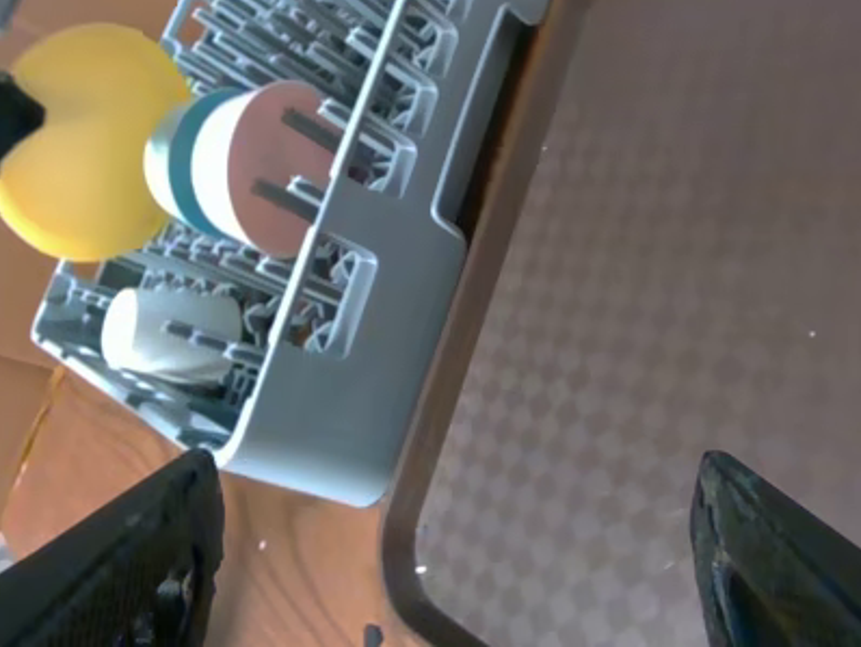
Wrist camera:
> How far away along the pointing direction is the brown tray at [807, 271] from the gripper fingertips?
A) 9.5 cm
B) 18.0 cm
B) 18.0 cm
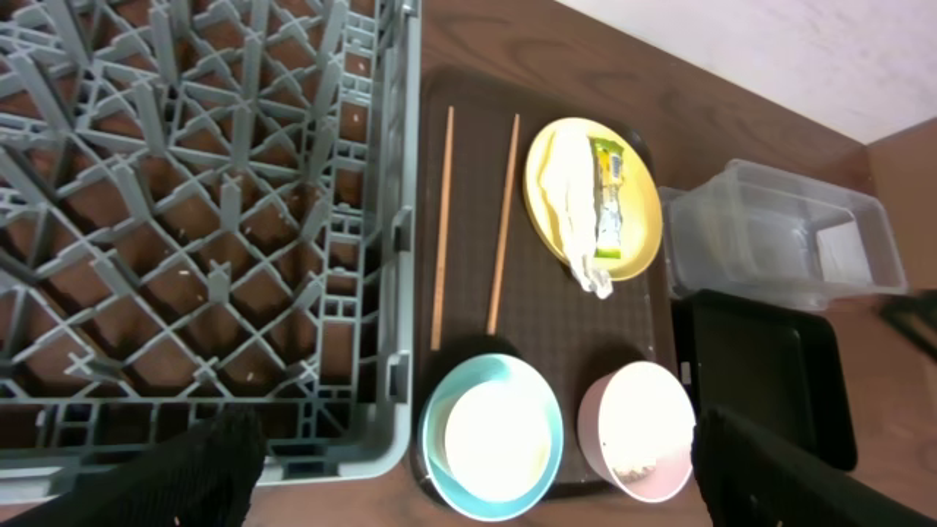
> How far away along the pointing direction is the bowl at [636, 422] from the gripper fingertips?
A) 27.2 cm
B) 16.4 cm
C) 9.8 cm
A) 27.2 cm
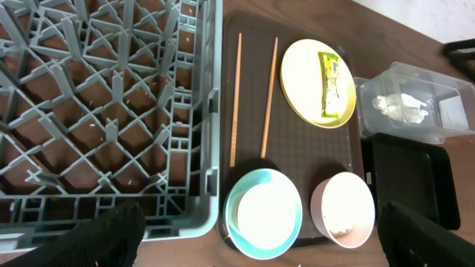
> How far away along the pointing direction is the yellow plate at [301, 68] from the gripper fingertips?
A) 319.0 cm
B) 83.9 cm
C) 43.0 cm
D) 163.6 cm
C) 43.0 cm
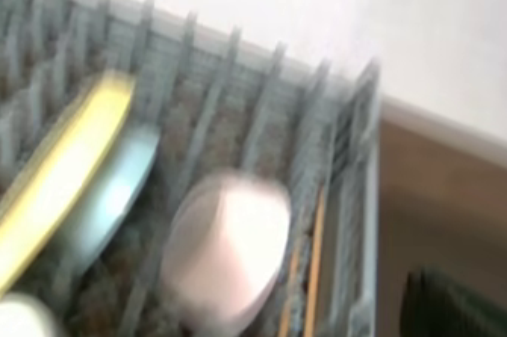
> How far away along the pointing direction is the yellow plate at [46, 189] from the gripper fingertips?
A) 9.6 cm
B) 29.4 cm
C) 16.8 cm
C) 16.8 cm
